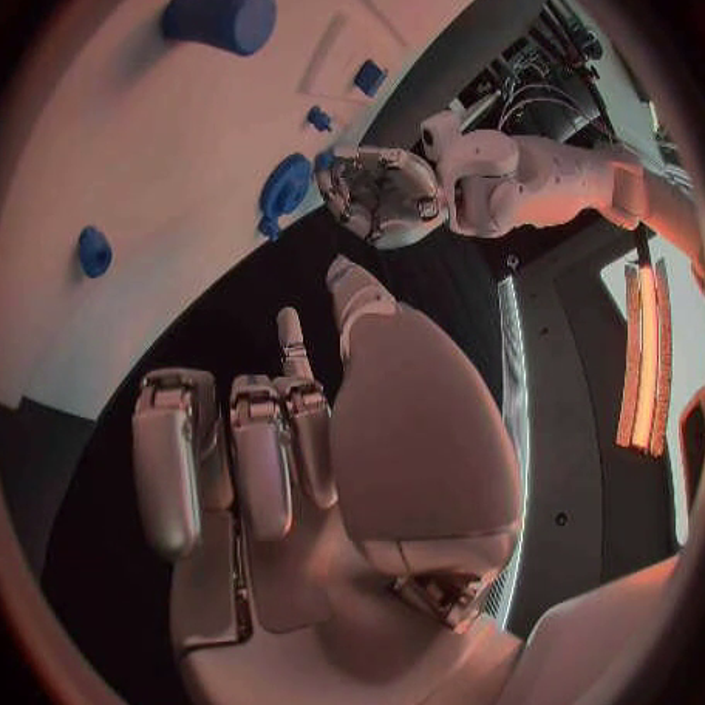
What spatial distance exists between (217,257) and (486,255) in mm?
2773

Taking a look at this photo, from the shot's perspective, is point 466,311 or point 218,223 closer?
point 218,223

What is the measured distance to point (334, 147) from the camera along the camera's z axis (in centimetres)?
20.6

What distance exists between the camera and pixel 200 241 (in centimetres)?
13.2

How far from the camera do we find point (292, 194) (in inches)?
6.94

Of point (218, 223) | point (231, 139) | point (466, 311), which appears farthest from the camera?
point (466, 311)

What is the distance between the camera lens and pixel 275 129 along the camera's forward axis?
11.3 centimetres

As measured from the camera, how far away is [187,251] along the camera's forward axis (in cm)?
12.4

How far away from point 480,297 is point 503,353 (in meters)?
0.48

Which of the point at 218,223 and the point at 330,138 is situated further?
the point at 330,138

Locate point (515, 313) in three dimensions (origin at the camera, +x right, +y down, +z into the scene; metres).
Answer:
(1.694, -0.331, 1.766)

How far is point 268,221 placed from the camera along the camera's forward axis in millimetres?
196

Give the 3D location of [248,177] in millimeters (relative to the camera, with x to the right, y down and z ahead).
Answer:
(-81, -111, 129)

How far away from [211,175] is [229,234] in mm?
72

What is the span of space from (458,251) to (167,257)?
6.723 ft

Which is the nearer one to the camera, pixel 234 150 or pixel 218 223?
pixel 234 150

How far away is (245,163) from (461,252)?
205.7 centimetres

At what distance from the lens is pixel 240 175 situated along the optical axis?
12.1cm

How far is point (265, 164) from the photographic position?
0.14 metres

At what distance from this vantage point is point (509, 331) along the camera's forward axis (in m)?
1.73

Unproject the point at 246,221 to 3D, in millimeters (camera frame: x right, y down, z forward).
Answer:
(-104, -104, 175)

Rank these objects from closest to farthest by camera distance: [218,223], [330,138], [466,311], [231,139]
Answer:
[231,139] → [218,223] → [330,138] → [466,311]

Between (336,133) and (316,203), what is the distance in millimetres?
128
